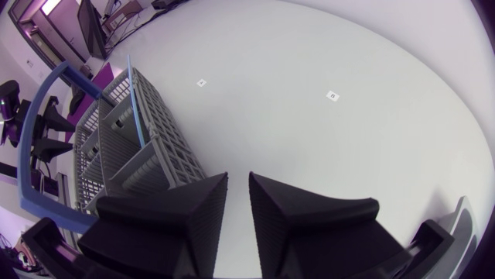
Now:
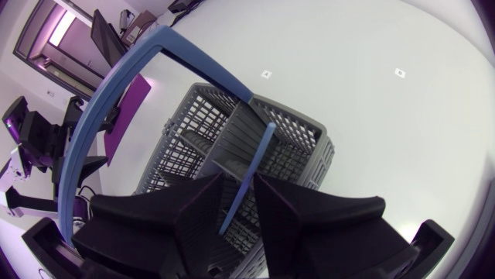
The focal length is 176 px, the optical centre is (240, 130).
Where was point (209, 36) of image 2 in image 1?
[172, 38]
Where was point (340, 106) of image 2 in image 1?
[257, 120]
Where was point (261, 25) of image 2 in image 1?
[217, 36]
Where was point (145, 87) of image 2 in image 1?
[108, 77]
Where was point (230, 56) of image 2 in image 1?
[181, 62]
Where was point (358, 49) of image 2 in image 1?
[296, 68]
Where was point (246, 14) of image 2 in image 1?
[210, 23]
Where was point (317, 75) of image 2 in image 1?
[245, 89]
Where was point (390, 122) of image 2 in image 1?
[306, 142]
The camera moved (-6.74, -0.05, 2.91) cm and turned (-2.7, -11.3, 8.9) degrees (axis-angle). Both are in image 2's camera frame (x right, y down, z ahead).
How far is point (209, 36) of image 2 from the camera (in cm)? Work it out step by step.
Same point in image 1: (172, 38)
Lens distortion: too large to triangulate
Depth by eye ≈ 45.9 cm
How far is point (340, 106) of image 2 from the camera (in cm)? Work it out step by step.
Same point in image 1: (257, 120)
Lens distortion: too large to triangulate
Depth by eye ≈ 21.3 cm
